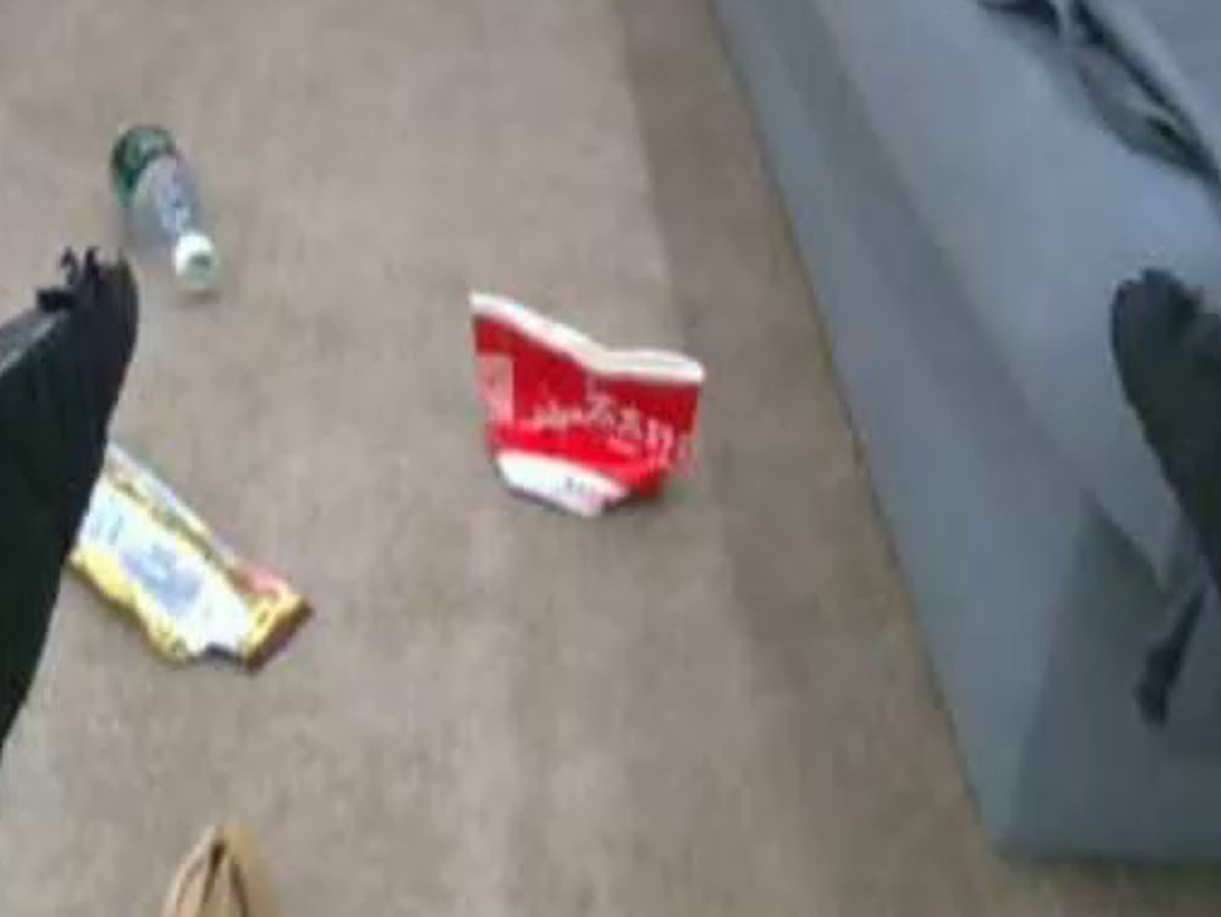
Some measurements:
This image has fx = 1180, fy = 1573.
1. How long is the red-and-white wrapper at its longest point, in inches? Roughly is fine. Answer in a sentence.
The longest side of the red-and-white wrapper is approximately 6 inches.
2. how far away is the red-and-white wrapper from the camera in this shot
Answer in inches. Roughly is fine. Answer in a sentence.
Measured from the camera, the red-and-white wrapper is 31 inches away.
